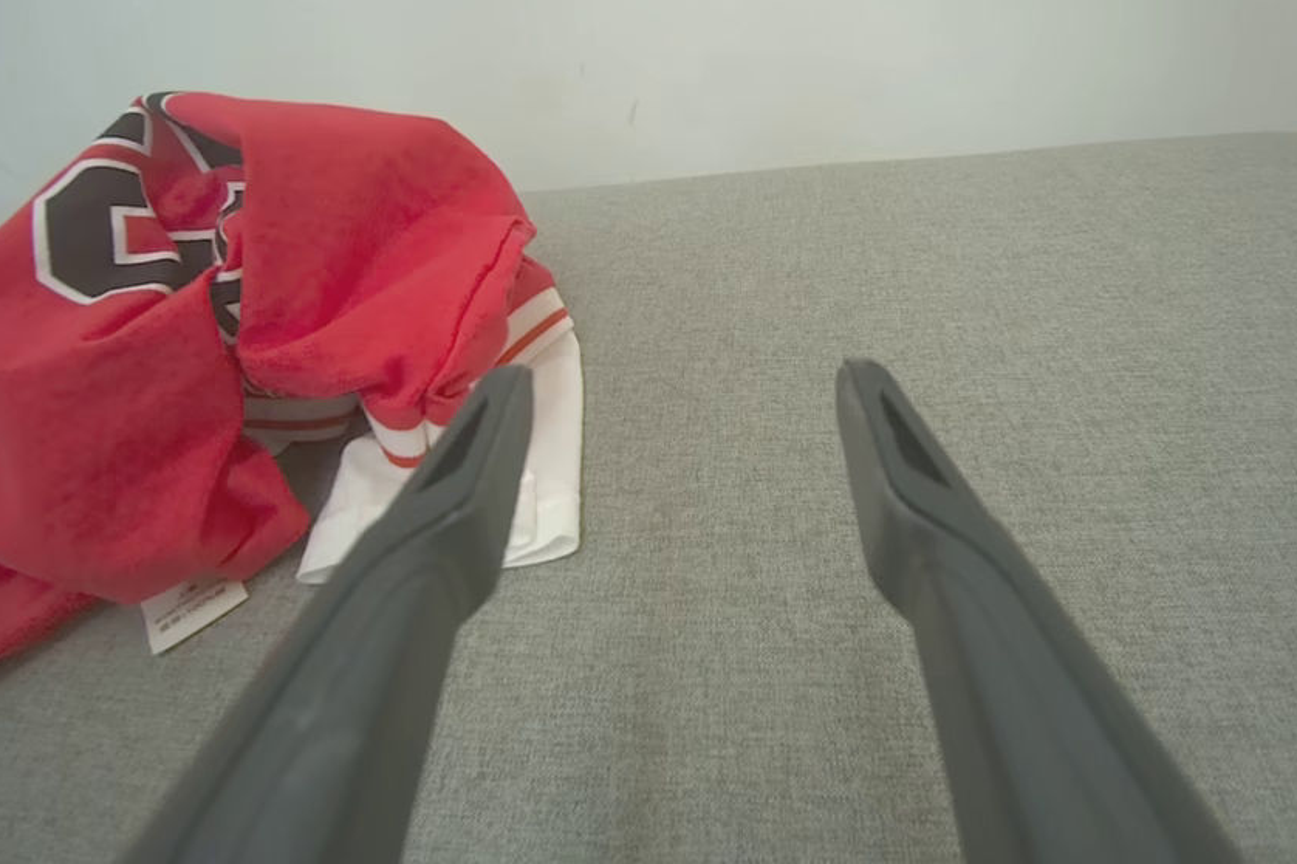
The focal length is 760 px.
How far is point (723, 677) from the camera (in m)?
0.177
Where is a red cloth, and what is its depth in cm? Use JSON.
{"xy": [95, 490], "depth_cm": 17.9}
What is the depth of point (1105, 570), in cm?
18.7
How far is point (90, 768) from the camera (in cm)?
17.7
